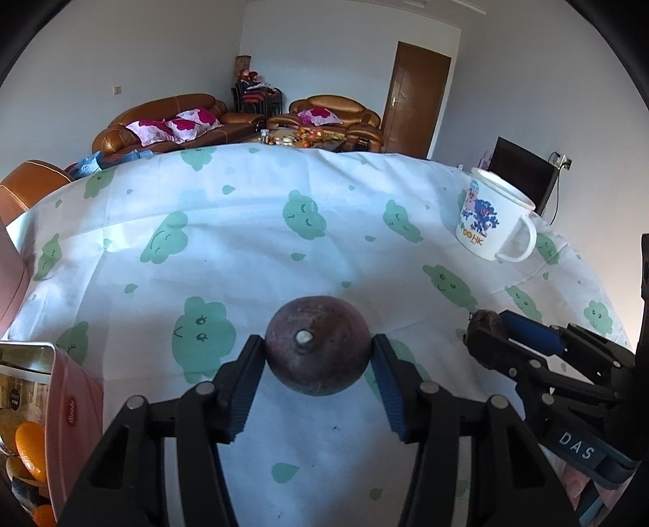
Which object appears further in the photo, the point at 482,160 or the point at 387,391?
the point at 482,160

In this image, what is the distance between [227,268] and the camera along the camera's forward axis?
0.196 metres

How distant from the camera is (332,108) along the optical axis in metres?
2.967

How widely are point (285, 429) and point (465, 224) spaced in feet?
0.995

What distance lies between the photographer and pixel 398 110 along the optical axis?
3169 mm

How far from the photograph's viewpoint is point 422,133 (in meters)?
3.338

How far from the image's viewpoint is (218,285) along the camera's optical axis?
7.18 inches

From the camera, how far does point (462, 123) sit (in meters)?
2.448

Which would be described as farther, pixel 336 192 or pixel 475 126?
pixel 475 126

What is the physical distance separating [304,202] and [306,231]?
44 millimetres

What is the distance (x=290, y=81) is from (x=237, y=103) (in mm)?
938

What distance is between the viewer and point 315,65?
285.9 cm

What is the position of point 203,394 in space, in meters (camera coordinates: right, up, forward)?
(-0.039, -0.040, 0.072)

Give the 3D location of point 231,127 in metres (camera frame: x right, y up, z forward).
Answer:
(-1.004, 1.735, 2.374)

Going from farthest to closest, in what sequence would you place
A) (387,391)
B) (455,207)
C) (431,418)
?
(455,207), (387,391), (431,418)

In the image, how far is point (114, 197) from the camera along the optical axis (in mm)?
198

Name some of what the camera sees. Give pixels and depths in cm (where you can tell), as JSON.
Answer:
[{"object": "round dark purple fruit", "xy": [318, 345], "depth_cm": 9.7}, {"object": "open pink tin", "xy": [60, 410]}]

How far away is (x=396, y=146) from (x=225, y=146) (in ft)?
13.648
